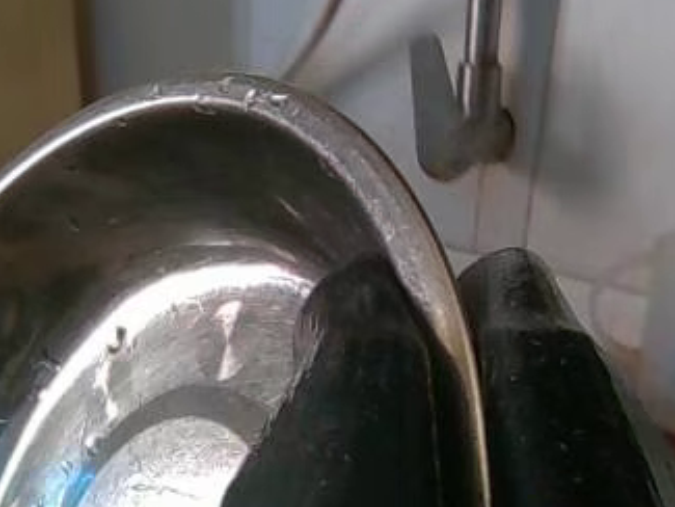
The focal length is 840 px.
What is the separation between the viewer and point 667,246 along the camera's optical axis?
38.7 centimetres

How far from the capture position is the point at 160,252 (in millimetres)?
175

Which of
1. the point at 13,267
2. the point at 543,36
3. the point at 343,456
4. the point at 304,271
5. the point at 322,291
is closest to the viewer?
the point at 343,456

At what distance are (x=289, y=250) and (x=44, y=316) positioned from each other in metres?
0.065

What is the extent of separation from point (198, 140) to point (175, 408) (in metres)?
0.054

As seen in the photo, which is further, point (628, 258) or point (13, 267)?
point (628, 258)

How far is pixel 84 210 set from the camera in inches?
6.76

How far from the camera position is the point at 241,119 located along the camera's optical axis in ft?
0.425

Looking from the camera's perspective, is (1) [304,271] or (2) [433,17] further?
(2) [433,17]

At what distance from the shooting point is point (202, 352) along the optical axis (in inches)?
6.49

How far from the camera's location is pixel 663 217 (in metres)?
0.418

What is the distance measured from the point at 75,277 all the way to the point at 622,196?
31.8 cm

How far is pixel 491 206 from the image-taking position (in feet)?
1.528

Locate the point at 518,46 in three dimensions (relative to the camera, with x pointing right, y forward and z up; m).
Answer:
(0.094, 0.431, 0.107)

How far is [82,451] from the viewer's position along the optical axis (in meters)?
0.177

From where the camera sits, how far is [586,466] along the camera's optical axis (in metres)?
0.061

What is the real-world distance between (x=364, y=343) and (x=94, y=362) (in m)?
0.124

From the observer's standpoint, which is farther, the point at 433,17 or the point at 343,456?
the point at 433,17

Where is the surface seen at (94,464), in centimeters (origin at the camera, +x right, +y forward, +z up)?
(-5.0, 17.4, -4.3)

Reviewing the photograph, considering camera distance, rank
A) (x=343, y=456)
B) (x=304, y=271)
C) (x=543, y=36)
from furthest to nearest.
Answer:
(x=543, y=36), (x=304, y=271), (x=343, y=456)

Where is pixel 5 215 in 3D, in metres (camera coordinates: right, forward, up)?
(-0.068, 0.172, 0.008)
